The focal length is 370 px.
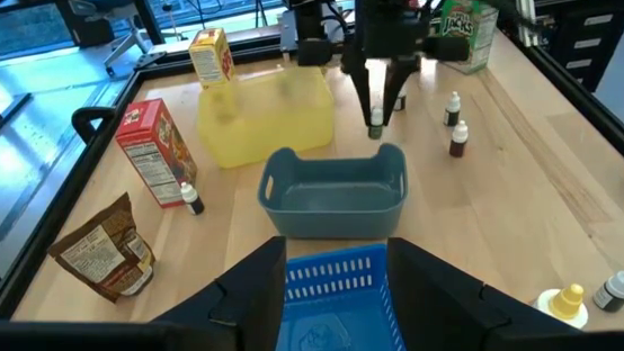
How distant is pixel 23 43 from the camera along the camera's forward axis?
340.5 centimetres

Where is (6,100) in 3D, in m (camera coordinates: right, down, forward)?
(-2.509, -0.615, 2.911)

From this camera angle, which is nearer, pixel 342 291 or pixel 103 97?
pixel 342 291

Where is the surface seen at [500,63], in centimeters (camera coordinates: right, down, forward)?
(31.2, -18.5, 61.5)

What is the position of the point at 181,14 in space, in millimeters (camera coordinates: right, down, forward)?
(-1163, -1441, 3255)

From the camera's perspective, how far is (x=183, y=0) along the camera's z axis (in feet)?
10.645

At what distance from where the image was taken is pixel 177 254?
0.419 meters

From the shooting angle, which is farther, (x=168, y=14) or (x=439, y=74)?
(x=168, y=14)

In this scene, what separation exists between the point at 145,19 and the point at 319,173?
2162 millimetres

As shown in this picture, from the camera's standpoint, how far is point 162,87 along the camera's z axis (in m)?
0.730

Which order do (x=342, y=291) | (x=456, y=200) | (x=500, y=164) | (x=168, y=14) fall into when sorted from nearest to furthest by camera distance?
(x=342, y=291) < (x=456, y=200) < (x=500, y=164) < (x=168, y=14)

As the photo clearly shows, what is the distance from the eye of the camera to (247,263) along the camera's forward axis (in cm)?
8.3

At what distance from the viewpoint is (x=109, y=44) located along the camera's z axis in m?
3.413

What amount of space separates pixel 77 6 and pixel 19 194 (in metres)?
1.378

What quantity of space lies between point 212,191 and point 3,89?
3.708 meters

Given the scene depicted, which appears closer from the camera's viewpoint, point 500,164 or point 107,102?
point 500,164

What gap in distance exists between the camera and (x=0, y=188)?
209.0 cm

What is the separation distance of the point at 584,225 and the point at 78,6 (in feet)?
10.251

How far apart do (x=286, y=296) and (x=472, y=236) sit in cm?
20.3

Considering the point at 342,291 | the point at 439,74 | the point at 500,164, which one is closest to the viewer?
the point at 342,291

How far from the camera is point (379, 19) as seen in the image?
349mm

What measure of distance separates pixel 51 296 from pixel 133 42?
3262 millimetres

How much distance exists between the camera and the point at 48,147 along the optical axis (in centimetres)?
233.2
